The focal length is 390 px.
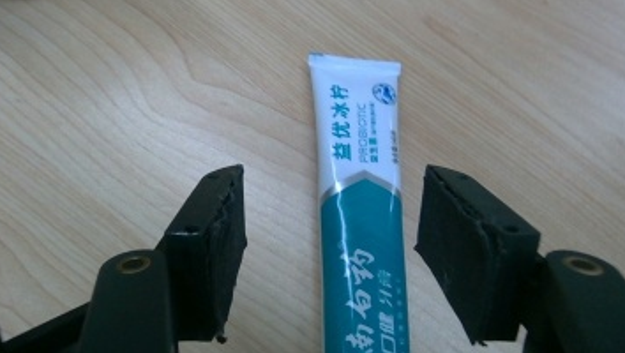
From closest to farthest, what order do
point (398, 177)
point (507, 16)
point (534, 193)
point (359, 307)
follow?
point (359, 307) → point (398, 177) → point (534, 193) → point (507, 16)

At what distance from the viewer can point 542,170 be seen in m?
0.189

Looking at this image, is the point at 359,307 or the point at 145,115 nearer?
the point at 359,307

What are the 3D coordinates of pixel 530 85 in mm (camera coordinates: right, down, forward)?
(114, -48, 203)

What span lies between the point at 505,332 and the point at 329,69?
0.452 ft

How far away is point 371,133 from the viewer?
0.168 metres

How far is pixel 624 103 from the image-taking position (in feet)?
0.674

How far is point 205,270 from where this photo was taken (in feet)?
0.230

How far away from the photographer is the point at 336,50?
199mm

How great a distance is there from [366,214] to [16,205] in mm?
149

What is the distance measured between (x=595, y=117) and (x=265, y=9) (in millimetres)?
181

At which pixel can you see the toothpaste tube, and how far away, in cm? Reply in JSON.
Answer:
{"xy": [361, 223], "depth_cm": 15.1}

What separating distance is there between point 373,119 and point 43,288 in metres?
0.155

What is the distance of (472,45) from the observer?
0.207 metres

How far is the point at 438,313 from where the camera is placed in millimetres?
165

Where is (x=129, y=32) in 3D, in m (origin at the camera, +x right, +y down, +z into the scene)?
(-0.093, -0.074, 0.191)

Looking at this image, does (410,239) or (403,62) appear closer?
(410,239)

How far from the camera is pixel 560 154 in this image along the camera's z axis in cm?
19.3
